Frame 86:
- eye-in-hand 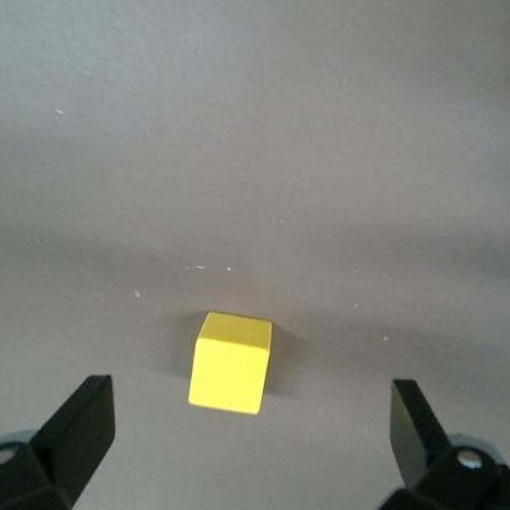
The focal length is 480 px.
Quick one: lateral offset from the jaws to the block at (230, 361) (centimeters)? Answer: Left by 3 centimeters.
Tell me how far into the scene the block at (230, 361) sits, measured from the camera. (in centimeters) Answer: 32 centimeters.
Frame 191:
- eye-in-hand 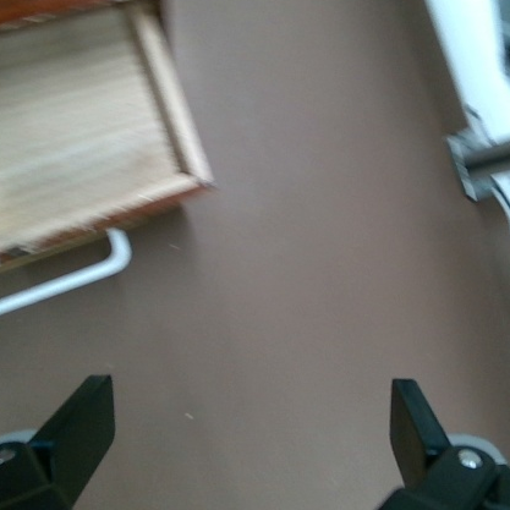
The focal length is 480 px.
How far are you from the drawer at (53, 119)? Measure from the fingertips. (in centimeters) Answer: 32 centimeters.
